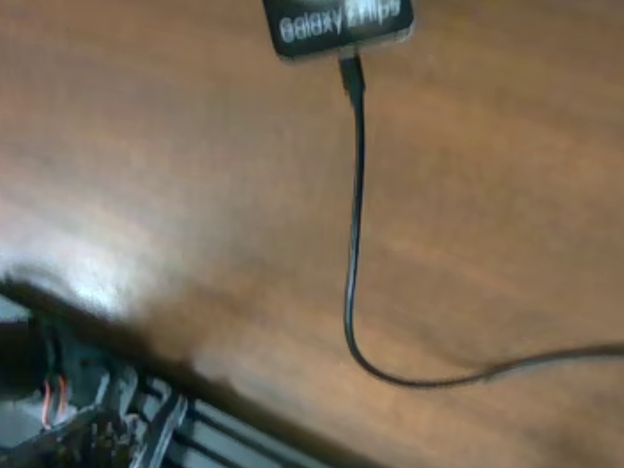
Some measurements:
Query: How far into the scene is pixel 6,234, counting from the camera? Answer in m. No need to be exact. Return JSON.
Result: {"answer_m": 0.55}
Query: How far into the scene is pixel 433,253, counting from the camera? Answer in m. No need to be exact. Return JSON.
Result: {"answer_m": 0.39}
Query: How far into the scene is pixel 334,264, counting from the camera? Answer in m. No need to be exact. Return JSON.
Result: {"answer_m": 0.42}
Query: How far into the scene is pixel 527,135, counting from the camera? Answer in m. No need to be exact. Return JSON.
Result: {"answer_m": 0.38}
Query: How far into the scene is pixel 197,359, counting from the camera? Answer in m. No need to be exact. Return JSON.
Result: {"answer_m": 0.46}
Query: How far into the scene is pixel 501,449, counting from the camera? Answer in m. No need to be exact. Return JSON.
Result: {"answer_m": 0.36}
